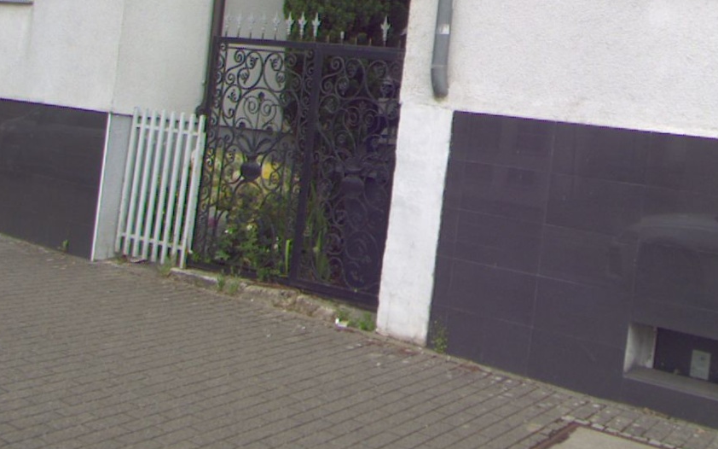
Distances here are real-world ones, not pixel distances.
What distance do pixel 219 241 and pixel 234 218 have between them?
0.72 feet

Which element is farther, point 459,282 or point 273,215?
point 273,215

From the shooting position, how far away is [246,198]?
671 centimetres

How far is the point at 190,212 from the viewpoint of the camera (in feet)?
24.9

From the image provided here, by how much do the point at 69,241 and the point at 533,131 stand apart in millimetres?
4228

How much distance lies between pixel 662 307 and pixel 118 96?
186 inches

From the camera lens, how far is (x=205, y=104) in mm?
7716

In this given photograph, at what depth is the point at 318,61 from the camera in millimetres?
6440

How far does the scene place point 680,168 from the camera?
4.39 meters

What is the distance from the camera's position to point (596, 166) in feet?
15.4

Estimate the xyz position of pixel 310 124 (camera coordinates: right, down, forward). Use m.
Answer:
(-0.35, -0.74, 6.57)

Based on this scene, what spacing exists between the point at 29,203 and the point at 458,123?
424 centimetres

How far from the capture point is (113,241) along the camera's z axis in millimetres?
7414

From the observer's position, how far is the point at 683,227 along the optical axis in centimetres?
440

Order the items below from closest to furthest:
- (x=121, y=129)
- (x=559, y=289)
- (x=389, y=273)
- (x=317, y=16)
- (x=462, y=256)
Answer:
(x=559, y=289), (x=462, y=256), (x=389, y=273), (x=317, y=16), (x=121, y=129)

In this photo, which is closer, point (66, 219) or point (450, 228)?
point (450, 228)

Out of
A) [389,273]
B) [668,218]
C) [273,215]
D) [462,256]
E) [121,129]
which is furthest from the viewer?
[121,129]

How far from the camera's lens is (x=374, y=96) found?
666 centimetres

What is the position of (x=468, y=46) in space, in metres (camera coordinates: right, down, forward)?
(0.70, -1.08, 5.26)

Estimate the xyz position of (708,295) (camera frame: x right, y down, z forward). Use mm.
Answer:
(1865, 378, 4300)

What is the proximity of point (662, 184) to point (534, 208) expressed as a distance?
2.66 feet

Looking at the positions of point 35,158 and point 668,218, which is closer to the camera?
point 668,218

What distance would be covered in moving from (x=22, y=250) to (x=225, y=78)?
6.95ft
